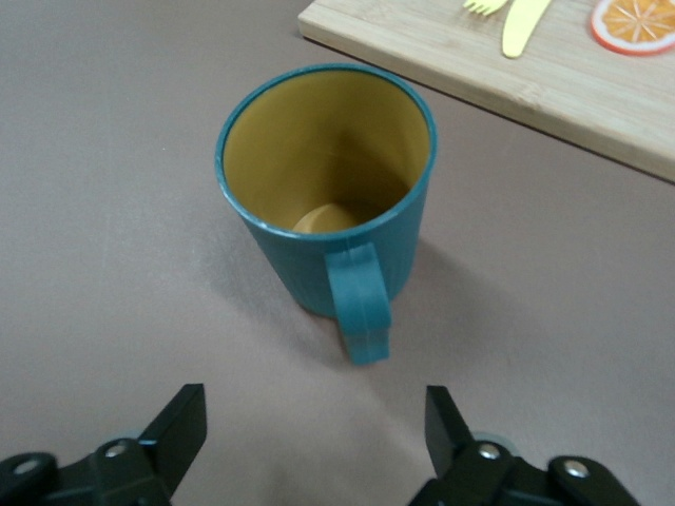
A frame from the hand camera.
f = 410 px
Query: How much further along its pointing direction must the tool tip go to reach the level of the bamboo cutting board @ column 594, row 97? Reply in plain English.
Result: The approach depth from the fingertips to the bamboo cutting board @ column 594, row 97 is about 10.0 cm.
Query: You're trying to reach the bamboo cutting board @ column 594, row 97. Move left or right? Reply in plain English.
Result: The lateral correction needed for the bamboo cutting board @ column 594, row 97 is to the right.
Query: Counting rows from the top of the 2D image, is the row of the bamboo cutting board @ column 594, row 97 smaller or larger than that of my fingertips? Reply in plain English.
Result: The row number is smaller for the bamboo cutting board @ column 594, row 97.
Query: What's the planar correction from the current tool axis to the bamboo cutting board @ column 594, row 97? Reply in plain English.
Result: To center the bamboo cutting board @ column 594, row 97 on the tool axis, the gripper moves 16.7 cm right and 15.3 cm up.
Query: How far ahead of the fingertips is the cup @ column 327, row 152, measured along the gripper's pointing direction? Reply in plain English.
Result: Projected onto the approach axis, the distance from the fingertips to the cup @ column 327, row 152 comes to 5.3 cm.
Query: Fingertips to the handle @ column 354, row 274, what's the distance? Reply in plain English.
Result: From the fingertips, the distance to the handle @ column 354, row 274 comes to 6.5 cm.
